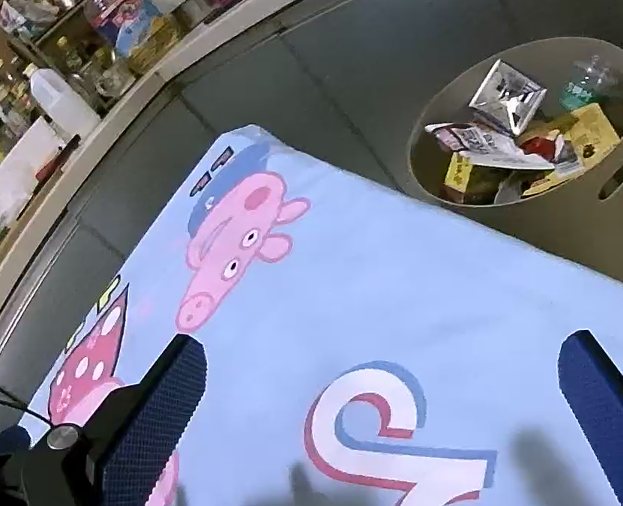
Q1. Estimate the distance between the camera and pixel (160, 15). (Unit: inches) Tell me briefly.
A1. Along the camera's viewing axis, pixel (160, 15) is 44.2 inches out.

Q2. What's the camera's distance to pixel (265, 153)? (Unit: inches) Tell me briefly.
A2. Judging by eye, pixel (265, 153) is 19.6 inches from the camera.

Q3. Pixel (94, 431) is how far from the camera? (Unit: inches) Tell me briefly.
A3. The distance from the camera to pixel (94, 431) is 3.2 inches.

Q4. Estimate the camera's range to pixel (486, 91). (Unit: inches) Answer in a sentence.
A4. Seen from the camera, pixel (486, 91) lies at a depth of 12.3 inches.

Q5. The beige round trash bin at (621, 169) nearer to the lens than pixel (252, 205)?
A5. Yes.

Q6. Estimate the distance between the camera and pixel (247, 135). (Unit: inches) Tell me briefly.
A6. The depth at pixel (247, 135) is 22.3 inches.

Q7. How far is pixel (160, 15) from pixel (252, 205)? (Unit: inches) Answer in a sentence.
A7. A string stretched from pixel (160, 15) to pixel (252, 205) would measure 38.5 inches.

